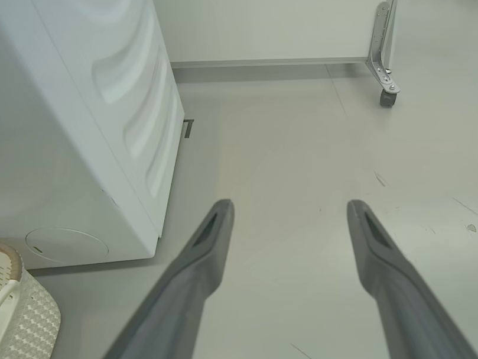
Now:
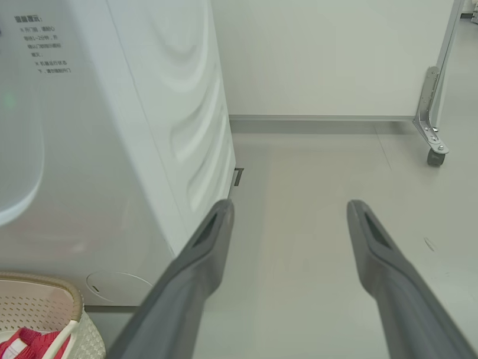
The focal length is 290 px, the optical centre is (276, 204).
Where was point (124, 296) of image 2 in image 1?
[74, 255]
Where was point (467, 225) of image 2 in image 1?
[416, 161]
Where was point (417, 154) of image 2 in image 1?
[370, 95]
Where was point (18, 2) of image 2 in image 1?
out of view
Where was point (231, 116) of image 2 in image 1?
[174, 63]
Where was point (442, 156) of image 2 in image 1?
[393, 96]
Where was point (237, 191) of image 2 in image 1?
[188, 143]
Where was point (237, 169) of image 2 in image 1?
[187, 121]
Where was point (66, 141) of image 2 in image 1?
out of view
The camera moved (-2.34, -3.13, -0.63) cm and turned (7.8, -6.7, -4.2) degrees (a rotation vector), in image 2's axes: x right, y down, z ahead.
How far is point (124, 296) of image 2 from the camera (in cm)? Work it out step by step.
Same point in image 1: (74, 255)
Lens distortion: small
With the camera's turn undone = (74, 255) rotated by (-7.8, 6.7, 4.2) degrees = (112, 278)
Parallax in y = 278 - 296 = -18 px
Pixels from centre = 278 - 204 = 74 px
Depth = (focal length × move down - pixels from centre × move ahead) / parallax = (290 × (-3.13) - 74 × (-0.63)) / (-18) = (-907.7 - (-46.62)) / (-18) = -861.08 / (-18) = 47.8 cm
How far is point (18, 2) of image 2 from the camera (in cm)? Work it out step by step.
Same point in image 1: out of view, so can't triangulate
Depth by eye ≈ 21.0 cm
